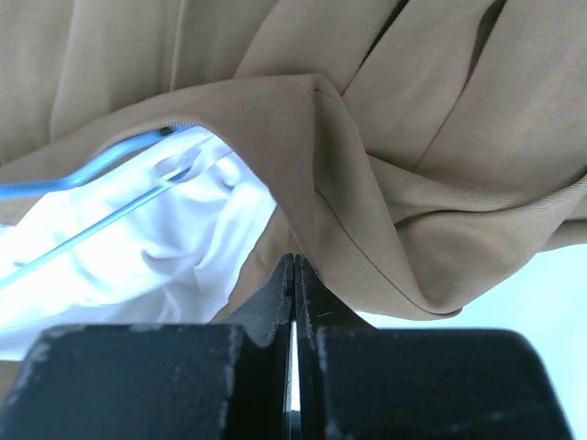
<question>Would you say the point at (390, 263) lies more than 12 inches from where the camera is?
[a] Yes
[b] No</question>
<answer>b</answer>
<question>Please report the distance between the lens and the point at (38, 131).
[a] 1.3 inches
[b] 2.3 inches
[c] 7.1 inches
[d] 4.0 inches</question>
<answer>c</answer>
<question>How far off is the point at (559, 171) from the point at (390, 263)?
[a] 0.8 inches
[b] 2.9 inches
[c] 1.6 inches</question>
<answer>b</answer>
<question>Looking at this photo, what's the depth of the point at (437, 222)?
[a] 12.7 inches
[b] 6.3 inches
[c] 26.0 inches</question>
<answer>b</answer>
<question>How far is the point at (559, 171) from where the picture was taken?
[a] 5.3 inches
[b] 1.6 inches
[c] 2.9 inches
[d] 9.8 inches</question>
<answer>a</answer>
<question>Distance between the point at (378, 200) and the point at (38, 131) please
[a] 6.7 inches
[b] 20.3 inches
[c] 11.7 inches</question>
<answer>a</answer>
